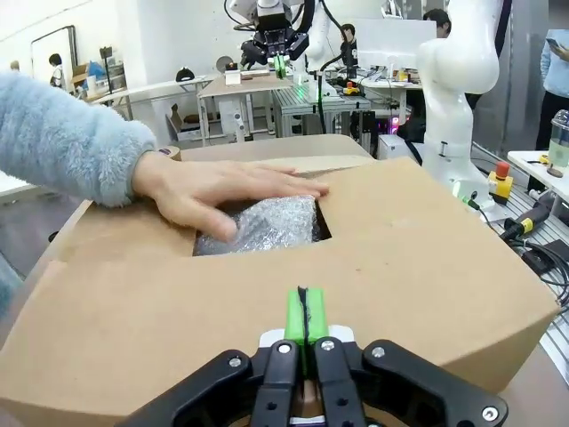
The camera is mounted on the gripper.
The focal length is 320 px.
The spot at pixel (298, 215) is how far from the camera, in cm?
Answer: That's 26.2 cm.
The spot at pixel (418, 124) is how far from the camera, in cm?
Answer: That's 203.9 cm.
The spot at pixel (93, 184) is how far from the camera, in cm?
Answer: That's 27.1 cm.
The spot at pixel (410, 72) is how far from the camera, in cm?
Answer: That's 200.9 cm.
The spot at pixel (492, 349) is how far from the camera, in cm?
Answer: That's 12.9 cm.
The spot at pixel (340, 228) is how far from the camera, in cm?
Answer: That's 24.8 cm.
